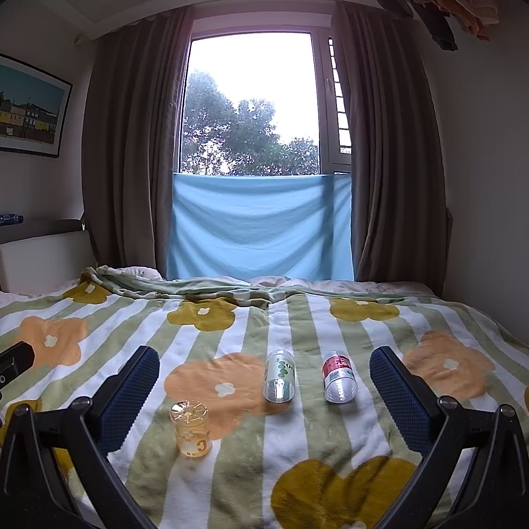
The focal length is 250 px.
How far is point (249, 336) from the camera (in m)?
0.722
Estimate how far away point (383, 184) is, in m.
1.106
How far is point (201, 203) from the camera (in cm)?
136.4
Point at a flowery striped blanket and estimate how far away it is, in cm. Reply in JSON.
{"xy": [263, 480], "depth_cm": 27.2}
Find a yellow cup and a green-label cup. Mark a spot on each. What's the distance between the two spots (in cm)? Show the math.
Yellow cup: at (191, 427), depth ≈ 30.4 cm
Green-label cup: at (279, 377), depth ≈ 43.7 cm
Offset across the image ≈ 13.8 cm
Depth offset = 43.7 − 30.4 = 13.3 cm
Distance = √(offset across the image² + depth offset²) = √(13.8² + 13.3²) = 19.2 cm
